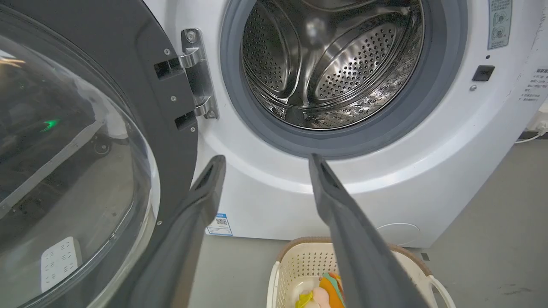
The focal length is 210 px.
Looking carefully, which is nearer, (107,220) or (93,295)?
(93,295)

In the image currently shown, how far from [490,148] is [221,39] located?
1.570 ft

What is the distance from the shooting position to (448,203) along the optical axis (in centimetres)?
43.7

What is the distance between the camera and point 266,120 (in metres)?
0.411

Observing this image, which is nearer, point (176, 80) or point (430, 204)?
point (176, 80)

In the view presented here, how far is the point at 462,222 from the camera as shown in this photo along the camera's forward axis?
0.616m

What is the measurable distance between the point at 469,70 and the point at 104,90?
0.482 metres

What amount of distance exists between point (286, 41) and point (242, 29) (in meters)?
0.107

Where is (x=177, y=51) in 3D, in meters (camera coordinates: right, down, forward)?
(-0.142, -0.169, 0.313)

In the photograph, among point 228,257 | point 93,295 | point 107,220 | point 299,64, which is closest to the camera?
point 93,295

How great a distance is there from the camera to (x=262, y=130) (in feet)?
1.311

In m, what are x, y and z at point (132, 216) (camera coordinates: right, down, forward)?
(-0.193, 0.074, 0.287)

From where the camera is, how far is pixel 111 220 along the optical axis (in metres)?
0.297

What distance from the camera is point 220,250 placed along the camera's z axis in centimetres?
59.7

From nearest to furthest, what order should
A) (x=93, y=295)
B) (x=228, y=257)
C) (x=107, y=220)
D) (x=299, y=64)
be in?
(x=93, y=295) < (x=107, y=220) < (x=299, y=64) < (x=228, y=257)

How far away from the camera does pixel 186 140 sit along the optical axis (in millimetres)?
334

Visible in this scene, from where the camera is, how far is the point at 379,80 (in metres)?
0.383

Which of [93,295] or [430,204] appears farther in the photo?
[430,204]

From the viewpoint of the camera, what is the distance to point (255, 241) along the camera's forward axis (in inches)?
24.07

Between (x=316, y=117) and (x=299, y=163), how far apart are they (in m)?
0.104

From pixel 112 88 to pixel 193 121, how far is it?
0.114m

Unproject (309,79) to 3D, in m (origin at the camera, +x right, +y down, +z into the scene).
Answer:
(0.072, -0.162, 0.409)

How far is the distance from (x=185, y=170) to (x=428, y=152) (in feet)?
1.423
